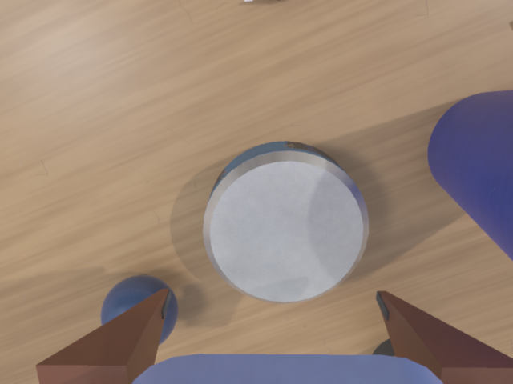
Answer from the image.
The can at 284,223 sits 40 mm from the gripper's fingertips.
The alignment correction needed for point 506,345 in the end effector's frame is 159 mm right and 86 mm down.
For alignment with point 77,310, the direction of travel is left.
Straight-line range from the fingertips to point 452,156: 106 mm.
